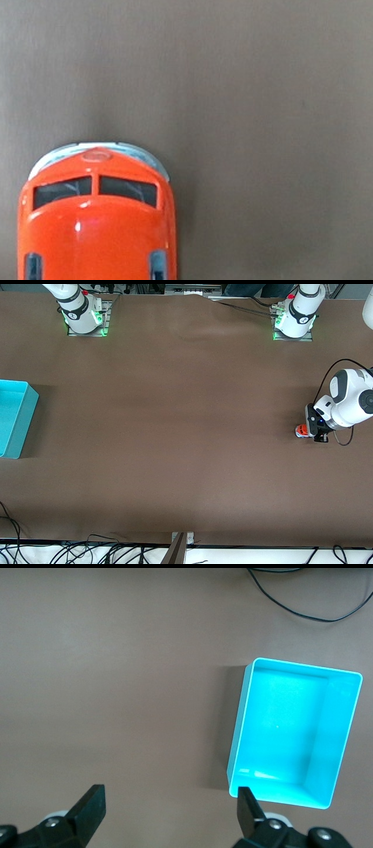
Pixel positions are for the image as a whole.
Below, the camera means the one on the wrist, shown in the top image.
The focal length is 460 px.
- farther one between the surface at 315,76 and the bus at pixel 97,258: surface at 315,76
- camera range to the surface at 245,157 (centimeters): 17.5
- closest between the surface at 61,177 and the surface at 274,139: surface at 61,177
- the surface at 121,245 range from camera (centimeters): 11.8
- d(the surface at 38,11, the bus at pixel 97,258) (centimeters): 9.3
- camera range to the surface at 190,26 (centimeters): 16.8
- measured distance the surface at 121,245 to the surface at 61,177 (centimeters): 2.5
